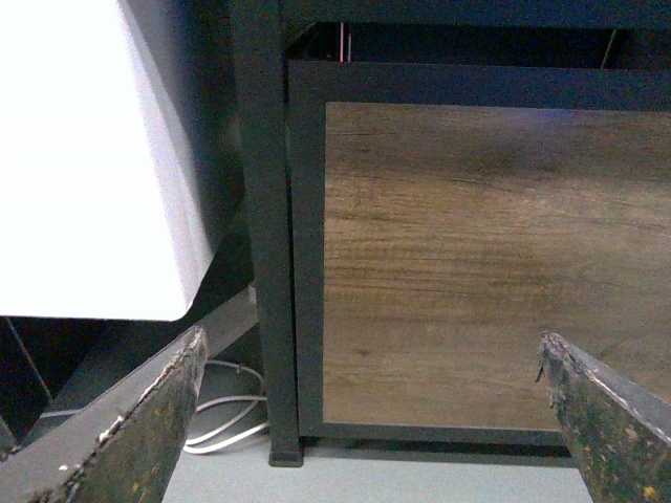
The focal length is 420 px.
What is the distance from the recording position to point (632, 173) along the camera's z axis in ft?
1.07

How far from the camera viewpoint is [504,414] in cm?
50.2

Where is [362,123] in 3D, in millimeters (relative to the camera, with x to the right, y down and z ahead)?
(20, -99, 311)

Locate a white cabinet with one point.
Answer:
(84, 157)

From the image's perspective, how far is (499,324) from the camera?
41.8cm

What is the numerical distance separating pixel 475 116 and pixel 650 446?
10.88 inches

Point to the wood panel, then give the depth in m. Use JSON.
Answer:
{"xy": [483, 262], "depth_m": 0.376}

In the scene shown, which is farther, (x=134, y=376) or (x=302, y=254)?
(x=302, y=254)

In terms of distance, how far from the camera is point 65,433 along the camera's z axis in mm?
65

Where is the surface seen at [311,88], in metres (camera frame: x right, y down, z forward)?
(-0.016, -0.120, 0.299)

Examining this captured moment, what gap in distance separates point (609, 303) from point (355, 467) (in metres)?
0.41

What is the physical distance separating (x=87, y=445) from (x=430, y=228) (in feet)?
1.06

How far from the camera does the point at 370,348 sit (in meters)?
0.45

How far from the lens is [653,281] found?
0.38 m

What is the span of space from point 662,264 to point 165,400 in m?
0.44

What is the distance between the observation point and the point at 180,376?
0.09 m

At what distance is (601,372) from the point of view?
0.08 meters

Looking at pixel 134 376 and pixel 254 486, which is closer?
pixel 134 376

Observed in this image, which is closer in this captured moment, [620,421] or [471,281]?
[620,421]
